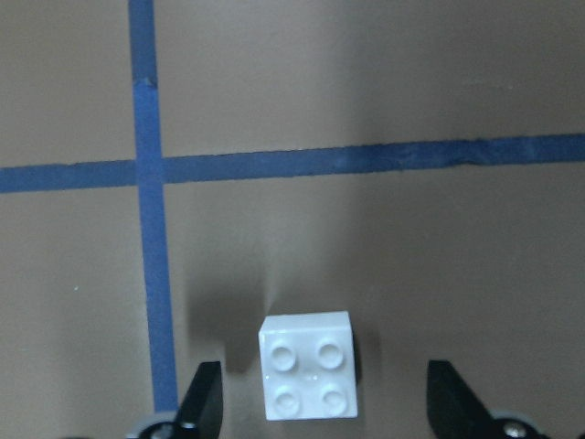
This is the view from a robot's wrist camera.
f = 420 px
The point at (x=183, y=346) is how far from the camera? It's roughly 171 mm from the lens.
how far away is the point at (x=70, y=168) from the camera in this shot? The camera is 169 mm from the point at (x=70, y=168).
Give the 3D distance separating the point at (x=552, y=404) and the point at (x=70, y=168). Roughly 209 mm.
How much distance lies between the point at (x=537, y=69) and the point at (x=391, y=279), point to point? roughly 94 mm
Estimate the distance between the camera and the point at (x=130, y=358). Estimated at 172 mm.
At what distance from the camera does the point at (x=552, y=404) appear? Roughly 162 mm from the viewpoint.
